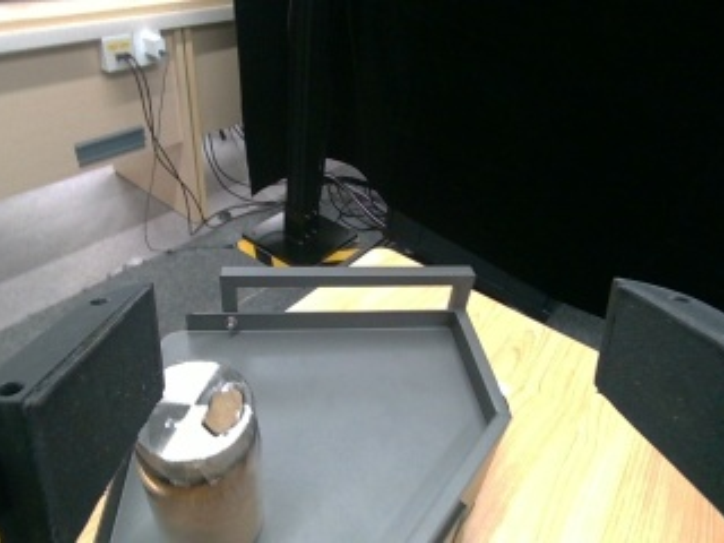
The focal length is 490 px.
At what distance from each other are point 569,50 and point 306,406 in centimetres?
69.0

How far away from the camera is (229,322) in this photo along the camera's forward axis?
397 millimetres

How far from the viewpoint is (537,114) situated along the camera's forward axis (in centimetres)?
83.3

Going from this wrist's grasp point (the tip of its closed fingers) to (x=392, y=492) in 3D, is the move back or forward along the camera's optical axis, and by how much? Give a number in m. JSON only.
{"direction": "forward", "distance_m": 0.194}

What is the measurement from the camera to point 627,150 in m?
0.755

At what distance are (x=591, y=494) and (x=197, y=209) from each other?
180.0 cm

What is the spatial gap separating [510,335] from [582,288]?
0.356 meters

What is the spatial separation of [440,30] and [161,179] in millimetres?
1417

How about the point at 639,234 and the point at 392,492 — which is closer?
the point at 392,492

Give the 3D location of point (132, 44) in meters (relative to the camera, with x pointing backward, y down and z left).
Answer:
(-1.358, -0.653, 0.660)

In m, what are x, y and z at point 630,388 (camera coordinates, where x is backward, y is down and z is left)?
(-0.095, 0.022, -0.050)

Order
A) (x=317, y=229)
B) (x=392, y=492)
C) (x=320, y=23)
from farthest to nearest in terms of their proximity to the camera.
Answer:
(x=317, y=229), (x=320, y=23), (x=392, y=492)

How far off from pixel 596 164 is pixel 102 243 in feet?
5.908

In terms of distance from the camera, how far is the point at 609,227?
2.690ft

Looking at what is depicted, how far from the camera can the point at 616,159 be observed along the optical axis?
30.40 inches

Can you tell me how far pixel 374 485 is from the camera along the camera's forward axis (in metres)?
0.311

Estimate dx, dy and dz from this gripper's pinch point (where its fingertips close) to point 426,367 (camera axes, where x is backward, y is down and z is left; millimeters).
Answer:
(-280, 68, -49)

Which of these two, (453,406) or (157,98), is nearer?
(453,406)

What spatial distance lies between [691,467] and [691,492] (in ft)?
1.577

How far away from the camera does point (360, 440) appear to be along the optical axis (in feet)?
1.103

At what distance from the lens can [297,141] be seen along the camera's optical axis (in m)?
1.483

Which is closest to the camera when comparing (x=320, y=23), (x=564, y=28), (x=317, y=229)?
(x=564, y=28)

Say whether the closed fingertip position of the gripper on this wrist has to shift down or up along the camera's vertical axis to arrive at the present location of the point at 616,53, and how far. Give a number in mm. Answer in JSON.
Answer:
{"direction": "up", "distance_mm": 315}

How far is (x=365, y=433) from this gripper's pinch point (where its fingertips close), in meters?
0.250

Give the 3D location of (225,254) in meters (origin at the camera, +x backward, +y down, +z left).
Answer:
(-1.969, -0.069, 0.561)

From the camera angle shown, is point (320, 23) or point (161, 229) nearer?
point (320, 23)

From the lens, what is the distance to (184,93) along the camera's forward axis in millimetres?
1623
